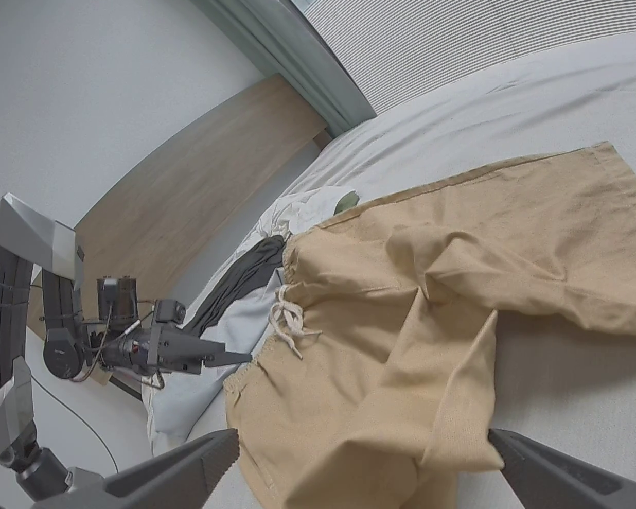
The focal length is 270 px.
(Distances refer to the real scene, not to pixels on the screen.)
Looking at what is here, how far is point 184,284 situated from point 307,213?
641 mm

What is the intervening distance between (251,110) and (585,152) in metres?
1.28

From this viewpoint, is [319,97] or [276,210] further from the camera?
[319,97]

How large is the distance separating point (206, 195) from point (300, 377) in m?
0.94

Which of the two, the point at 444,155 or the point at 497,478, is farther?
the point at 444,155

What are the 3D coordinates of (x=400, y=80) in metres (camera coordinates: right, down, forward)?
(0.349, -0.821, 1.113)

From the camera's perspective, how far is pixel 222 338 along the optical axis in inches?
17.39

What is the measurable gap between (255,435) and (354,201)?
42.3 centimetres

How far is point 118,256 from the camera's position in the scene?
2.677ft

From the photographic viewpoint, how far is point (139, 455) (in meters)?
0.78

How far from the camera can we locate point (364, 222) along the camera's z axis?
15.15 inches

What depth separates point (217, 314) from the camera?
0.50 meters

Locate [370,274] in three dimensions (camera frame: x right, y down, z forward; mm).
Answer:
(44, 16, 222)

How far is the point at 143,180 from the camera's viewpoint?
35.63 inches

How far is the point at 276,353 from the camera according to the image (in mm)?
317

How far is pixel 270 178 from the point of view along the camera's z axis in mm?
1246

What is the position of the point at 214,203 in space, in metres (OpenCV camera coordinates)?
(-0.402, -0.202, 1.030)

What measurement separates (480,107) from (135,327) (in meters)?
0.70

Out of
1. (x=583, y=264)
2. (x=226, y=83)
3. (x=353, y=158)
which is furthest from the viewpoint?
(x=226, y=83)

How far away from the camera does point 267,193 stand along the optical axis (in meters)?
1.23

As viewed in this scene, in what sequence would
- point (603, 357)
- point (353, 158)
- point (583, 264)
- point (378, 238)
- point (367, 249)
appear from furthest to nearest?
1. point (353, 158)
2. point (378, 238)
3. point (367, 249)
4. point (583, 264)
5. point (603, 357)

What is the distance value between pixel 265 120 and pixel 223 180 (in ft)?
1.25

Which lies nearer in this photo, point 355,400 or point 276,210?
point 355,400
